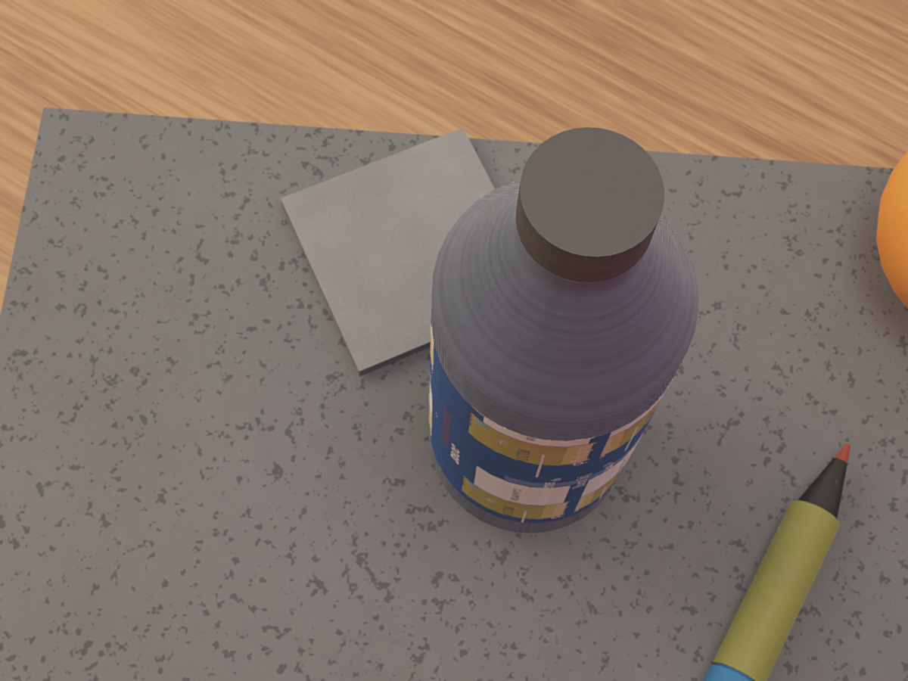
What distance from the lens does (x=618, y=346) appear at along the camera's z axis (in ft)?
0.972

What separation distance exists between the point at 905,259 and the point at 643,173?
176mm

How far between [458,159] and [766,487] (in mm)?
156

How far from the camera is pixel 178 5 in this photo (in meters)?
0.492

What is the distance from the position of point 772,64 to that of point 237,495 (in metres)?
0.253

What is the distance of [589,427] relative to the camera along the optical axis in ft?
1.036

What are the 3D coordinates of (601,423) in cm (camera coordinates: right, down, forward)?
(3.6, 2.0, 31.4)

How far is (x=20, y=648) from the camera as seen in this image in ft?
1.333

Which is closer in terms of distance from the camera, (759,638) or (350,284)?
(759,638)

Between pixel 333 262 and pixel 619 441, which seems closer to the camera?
pixel 619 441

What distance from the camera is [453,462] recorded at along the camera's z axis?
0.389m

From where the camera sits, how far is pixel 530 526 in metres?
0.414

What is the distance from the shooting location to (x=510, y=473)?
0.360 m

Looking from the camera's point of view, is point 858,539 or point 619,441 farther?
point 858,539

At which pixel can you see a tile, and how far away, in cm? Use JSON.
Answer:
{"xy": [386, 242], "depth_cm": 45.3}

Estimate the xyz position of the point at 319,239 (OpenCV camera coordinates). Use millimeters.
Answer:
(-47, -35, 453)

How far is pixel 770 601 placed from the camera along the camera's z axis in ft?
1.314

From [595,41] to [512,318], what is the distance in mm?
228
